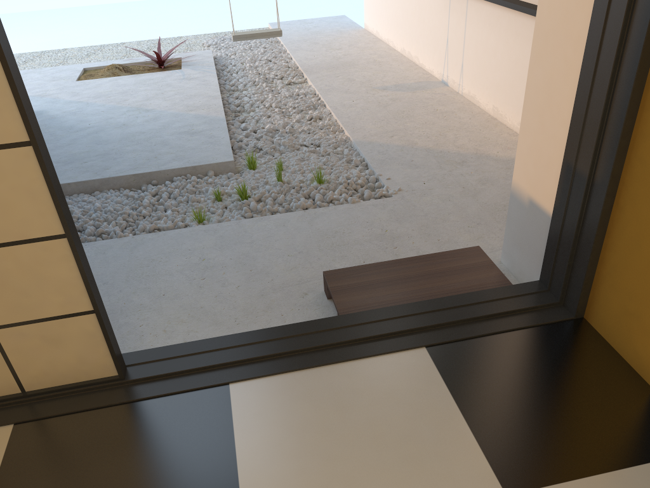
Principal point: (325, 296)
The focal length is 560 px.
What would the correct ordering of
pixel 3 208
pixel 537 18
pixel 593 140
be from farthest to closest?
pixel 537 18, pixel 593 140, pixel 3 208

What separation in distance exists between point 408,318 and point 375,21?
556 centimetres

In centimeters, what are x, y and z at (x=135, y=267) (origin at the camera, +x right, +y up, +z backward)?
(-91, 14, -268)

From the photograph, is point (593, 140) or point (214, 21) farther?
point (214, 21)

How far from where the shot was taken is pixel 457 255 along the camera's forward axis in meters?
2.41

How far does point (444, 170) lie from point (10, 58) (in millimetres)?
2548

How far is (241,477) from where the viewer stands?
1512 mm

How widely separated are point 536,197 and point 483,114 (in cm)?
224

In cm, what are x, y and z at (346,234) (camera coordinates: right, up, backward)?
(11, 32, -282)

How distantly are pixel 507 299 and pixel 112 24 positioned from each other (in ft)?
43.5

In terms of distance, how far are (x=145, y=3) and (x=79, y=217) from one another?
1430cm

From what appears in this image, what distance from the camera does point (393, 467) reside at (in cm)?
151

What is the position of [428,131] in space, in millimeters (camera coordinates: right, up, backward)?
(721, 1154, -3918)

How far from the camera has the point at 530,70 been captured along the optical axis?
2038mm

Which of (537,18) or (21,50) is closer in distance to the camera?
(537,18)

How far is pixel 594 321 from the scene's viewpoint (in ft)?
6.28

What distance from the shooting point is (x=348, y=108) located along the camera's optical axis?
444 centimetres

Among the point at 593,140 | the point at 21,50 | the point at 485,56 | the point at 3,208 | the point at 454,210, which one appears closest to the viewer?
the point at 3,208

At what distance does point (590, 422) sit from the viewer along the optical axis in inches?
62.7

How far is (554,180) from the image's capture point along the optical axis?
6.59 ft

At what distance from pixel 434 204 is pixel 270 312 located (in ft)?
3.96

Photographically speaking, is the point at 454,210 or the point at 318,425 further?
the point at 454,210

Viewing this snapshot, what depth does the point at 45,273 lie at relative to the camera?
5.18 feet
